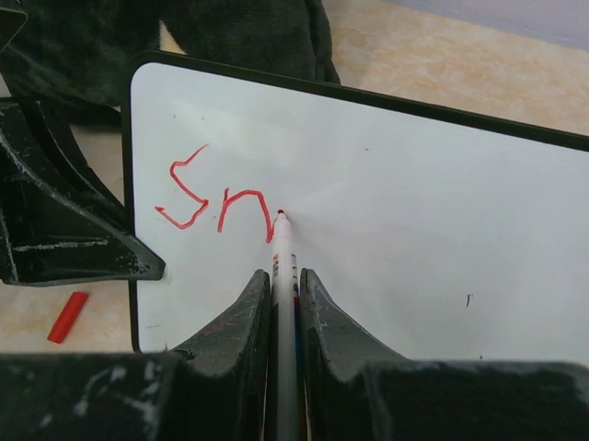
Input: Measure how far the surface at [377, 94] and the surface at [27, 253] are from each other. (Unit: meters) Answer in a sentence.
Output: Going straight from the surface at [377, 94] to the surface at [27, 253] covers 0.208 m.
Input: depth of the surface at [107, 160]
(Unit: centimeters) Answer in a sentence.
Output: In camera coordinates, the surface at [107, 160] has a depth of 39.8 cm.
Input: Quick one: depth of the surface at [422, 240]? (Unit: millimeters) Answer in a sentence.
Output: From the viewpoint of this photo, the surface at [422, 240] is 190 mm away.
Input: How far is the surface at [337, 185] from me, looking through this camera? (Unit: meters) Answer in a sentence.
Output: The z-distance from the camera to the surface at [337, 185] is 0.191 m.
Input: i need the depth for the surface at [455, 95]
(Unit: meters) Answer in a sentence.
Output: The surface at [455, 95] lies at roughly 0.424 m from the camera.
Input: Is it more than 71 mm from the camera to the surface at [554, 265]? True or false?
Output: true
